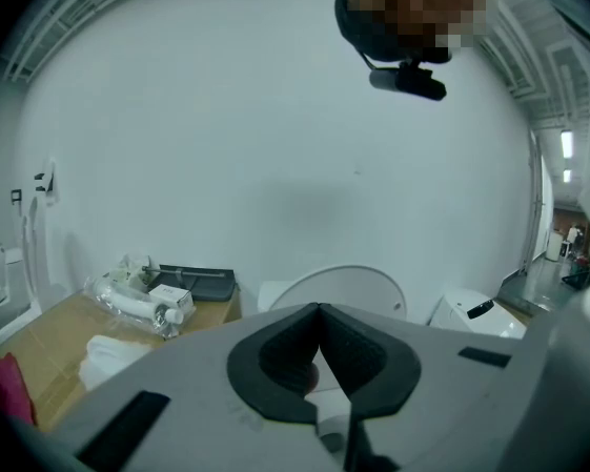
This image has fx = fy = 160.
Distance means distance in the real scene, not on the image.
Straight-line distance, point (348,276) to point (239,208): 35.5 cm.
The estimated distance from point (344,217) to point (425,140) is 47.6 cm.
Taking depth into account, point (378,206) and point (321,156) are 25.3 cm apart.
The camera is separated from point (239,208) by 45.9 cm.
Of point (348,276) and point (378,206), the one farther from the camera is point (378,206).
